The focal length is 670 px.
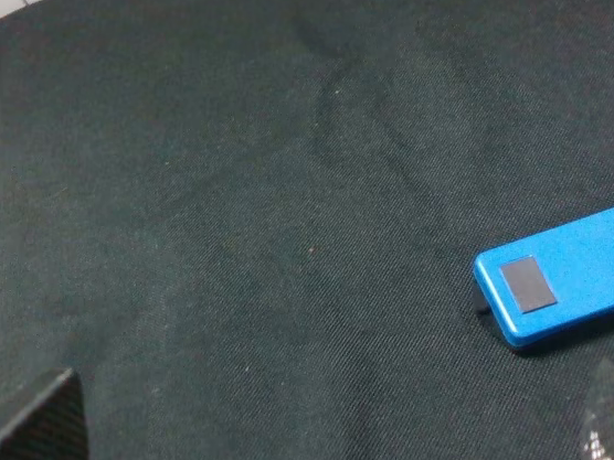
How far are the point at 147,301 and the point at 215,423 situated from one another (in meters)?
0.097

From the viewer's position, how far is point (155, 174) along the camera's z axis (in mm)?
491

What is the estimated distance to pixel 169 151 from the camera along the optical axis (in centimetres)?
50.1

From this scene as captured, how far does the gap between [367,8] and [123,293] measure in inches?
11.76

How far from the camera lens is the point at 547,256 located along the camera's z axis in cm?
37.2

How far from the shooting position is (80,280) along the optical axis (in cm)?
45.0

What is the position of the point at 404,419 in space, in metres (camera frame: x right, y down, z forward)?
(0.053, 0.102, 0.361)

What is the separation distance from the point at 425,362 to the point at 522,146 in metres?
0.166

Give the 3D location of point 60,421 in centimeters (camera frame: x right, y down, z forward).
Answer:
(-3.7, 2.9, 10.1)

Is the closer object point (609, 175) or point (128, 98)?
point (609, 175)

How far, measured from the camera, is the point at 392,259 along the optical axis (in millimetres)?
417

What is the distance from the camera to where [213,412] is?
38.2 cm

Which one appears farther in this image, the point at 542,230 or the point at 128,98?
the point at 128,98

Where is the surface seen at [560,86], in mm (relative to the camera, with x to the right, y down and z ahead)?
(175, -99, 469)

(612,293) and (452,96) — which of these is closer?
(612,293)

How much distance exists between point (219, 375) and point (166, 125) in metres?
0.214

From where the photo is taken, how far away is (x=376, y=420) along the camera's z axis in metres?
0.363

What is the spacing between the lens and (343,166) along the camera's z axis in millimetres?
464

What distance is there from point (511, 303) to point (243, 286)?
16.3 cm

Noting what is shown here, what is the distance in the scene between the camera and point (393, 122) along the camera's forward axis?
47.8 cm

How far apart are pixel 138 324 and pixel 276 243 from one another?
0.101 meters
